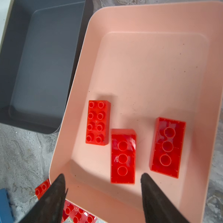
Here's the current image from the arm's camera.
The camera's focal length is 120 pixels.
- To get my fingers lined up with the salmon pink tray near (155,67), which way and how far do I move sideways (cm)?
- 8.5 centimetres right.
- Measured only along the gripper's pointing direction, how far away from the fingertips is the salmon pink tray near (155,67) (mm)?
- About 139 millimetres.
